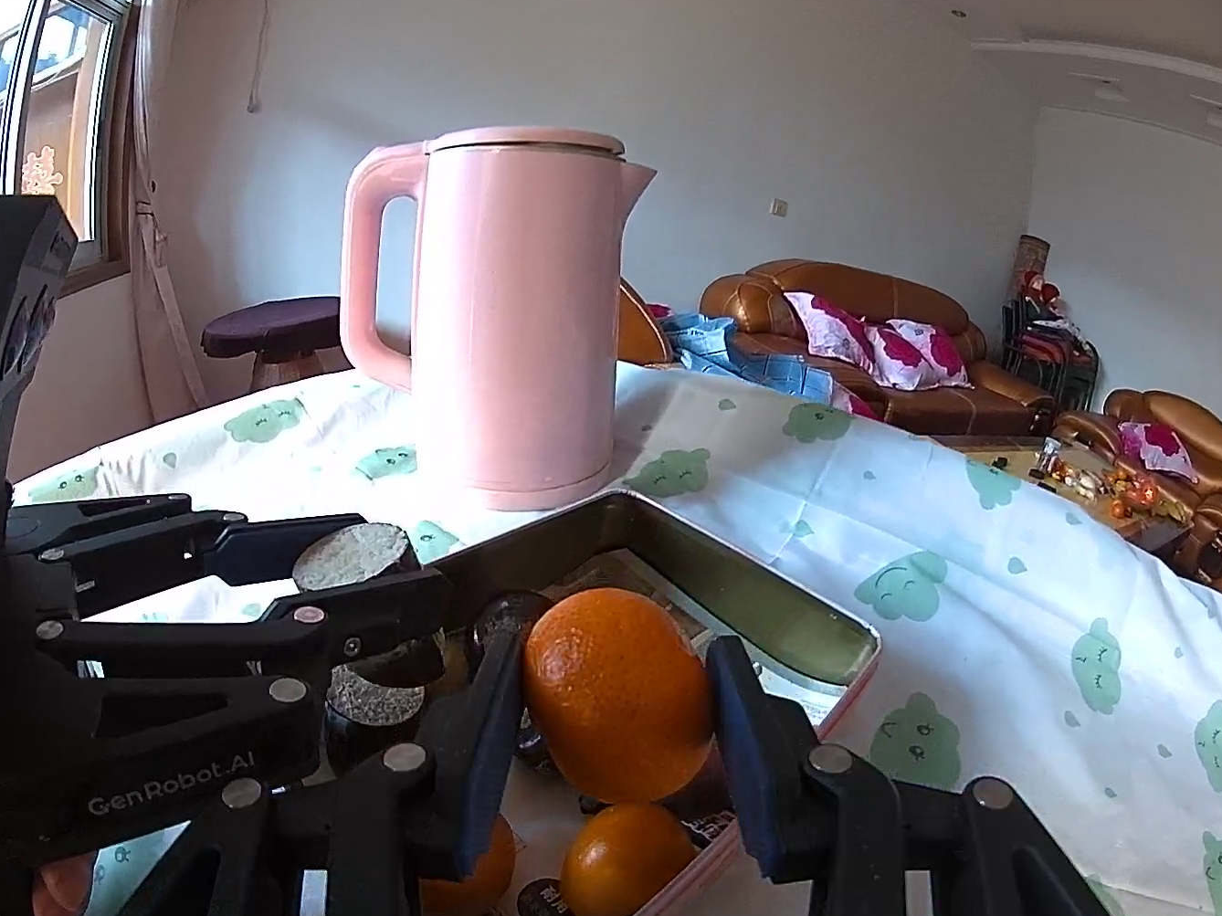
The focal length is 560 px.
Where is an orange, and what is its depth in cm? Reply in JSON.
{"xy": [617, 695], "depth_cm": 9.9}
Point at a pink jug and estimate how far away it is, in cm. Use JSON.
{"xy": [521, 212], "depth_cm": 26.7}
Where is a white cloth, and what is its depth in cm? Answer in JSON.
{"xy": [998, 604], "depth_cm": 27.6}
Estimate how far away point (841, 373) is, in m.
1.938
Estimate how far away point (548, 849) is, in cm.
15.7
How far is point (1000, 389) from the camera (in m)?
2.650
